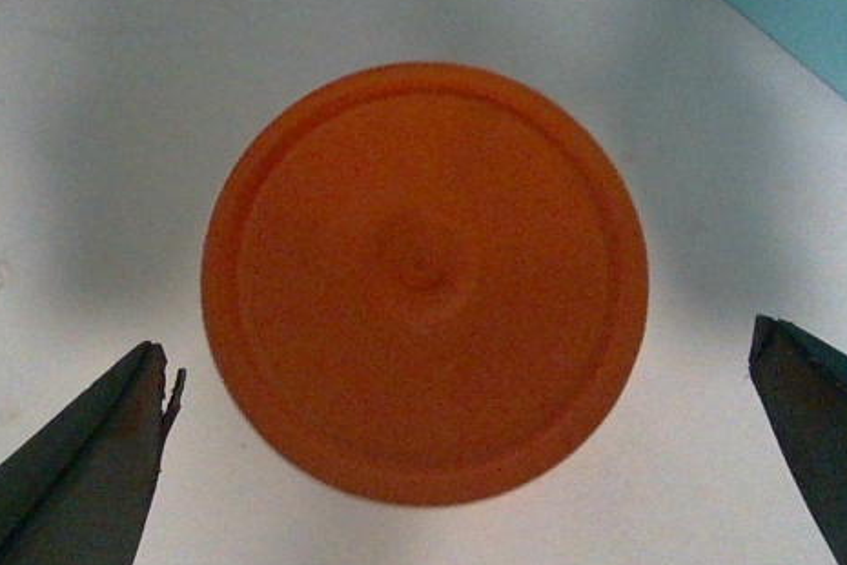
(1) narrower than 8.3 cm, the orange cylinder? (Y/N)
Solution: Y
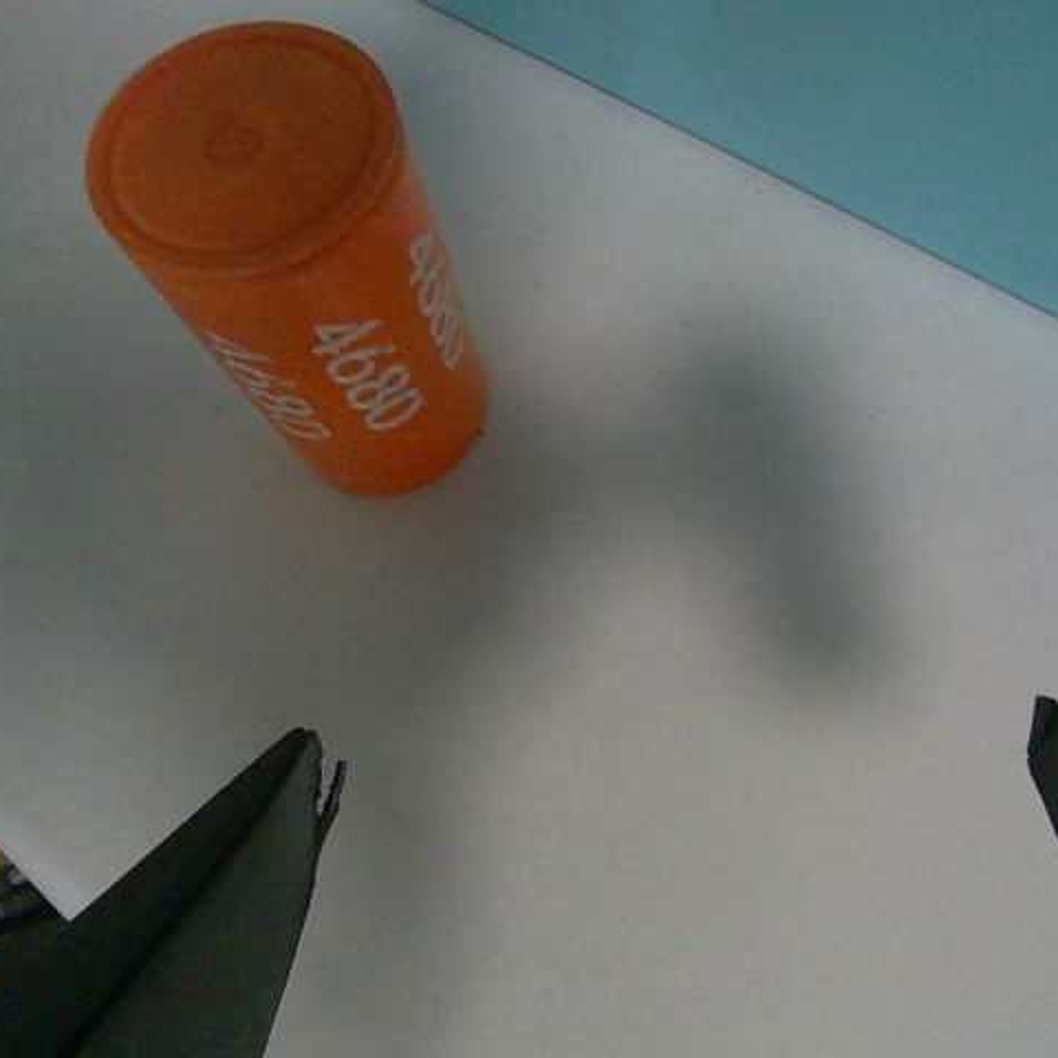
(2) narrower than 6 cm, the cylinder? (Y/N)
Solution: Y
